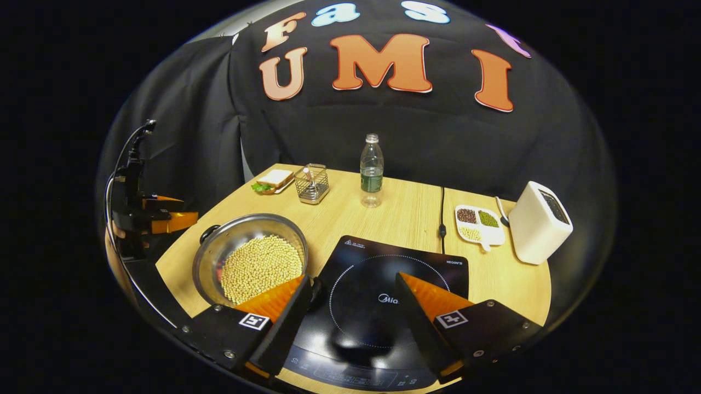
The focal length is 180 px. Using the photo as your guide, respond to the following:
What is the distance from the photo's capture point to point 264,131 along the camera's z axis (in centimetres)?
75.8

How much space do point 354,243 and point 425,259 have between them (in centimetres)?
14.5

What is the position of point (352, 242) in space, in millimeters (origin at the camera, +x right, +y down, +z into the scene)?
(10, 65, 359)

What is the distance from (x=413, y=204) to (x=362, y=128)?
1.241 ft

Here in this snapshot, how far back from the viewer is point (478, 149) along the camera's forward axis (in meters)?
0.48

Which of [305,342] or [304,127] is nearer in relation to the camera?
[305,342]

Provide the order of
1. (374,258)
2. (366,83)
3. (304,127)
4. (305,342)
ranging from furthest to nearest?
(304,127), (366,83), (374,258), (305,342)

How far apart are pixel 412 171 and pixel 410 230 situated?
35.8 centimetres

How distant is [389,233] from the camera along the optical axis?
0.40 metres

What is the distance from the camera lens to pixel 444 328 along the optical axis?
56 millimetres

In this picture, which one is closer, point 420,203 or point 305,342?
point 305,342

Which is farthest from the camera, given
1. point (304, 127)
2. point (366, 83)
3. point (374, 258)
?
point (304, 127)

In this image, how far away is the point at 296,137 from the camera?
0.74 metres

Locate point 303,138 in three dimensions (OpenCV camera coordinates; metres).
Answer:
(-0.198, -0.383, 0.730)

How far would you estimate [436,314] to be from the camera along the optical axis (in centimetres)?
7.6

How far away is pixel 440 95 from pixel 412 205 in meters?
0.43

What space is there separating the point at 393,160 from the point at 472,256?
492mm

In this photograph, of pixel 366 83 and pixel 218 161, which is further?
pixel 218 161

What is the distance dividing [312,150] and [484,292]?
843 mm

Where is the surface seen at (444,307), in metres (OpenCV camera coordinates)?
(0.057, 0.062, 0.081)

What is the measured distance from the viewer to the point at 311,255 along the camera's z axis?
361mm

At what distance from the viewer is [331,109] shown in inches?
23.25

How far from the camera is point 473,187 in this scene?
59.0 centimetres
